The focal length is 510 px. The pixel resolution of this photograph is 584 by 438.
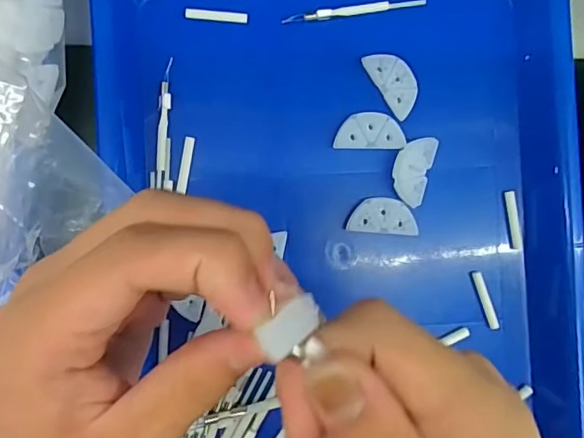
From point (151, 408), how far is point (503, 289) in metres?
0.224

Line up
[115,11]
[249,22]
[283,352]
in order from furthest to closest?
1. [249,22]
2. [115,11]
3. [283,352]

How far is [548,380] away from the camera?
0.294 metres

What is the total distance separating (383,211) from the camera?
28.8 cm

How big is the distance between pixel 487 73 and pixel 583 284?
126 millimetres

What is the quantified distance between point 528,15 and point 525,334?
179 millimetres

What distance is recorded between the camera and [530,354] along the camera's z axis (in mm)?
302

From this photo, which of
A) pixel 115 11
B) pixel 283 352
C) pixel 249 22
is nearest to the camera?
pixel 283 352

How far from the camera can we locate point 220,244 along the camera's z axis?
0.133 metres

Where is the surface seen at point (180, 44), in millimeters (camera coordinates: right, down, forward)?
(-60, -95, 274)

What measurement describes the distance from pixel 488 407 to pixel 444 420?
1.2 centimetres

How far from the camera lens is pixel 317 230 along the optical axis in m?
0.294

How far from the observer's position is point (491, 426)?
14.0 cm

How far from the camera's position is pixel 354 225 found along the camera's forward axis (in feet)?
0.936

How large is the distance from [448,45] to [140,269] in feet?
0.761

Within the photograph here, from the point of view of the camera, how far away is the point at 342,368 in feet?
0.437

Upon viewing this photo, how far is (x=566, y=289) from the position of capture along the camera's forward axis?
282 millimetres

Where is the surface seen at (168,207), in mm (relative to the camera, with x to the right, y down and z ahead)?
(-36, -3, 148)

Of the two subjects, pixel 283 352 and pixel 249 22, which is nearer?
pixel 283 352

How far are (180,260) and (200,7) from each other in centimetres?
19.2

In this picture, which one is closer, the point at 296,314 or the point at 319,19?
the point at 296,314

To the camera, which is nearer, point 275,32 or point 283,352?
point 283,352

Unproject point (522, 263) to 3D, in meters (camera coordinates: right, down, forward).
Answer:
(0.132, 0.025, 0.300)
